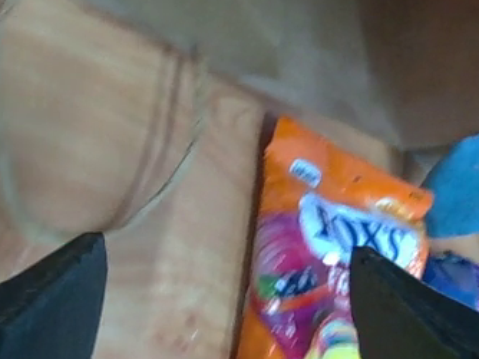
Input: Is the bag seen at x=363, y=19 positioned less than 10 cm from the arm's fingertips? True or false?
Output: false
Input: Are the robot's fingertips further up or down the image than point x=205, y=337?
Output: up
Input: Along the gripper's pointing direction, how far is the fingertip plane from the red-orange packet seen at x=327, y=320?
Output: 40 mm
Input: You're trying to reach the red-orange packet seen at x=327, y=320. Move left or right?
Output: right
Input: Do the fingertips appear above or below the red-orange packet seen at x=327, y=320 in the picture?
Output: above
